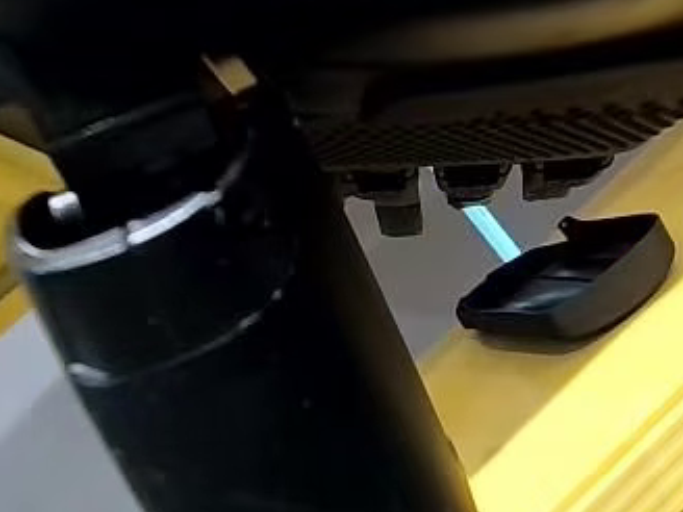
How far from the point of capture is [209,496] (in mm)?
63

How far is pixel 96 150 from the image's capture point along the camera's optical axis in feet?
0.200

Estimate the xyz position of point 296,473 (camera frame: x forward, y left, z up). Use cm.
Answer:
(6.3, 0.5, -2.2)

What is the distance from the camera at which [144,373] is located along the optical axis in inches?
2.34

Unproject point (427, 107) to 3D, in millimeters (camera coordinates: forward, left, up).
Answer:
(65, -9, 15)

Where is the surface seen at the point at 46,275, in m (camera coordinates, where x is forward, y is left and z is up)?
(0.060, 0.026, -0.002)

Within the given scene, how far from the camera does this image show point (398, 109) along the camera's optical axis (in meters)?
0.065

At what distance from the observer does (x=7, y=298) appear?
686mm

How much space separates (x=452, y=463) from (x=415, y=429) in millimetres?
11

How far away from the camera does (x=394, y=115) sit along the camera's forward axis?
6.7 cm

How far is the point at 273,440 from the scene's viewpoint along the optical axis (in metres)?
0.061

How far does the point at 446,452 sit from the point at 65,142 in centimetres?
5.2

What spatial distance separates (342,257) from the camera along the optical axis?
6.5 centimetres

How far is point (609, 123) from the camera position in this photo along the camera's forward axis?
2.73 inches

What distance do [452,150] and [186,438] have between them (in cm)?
4.4

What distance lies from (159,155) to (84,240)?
0.011 m
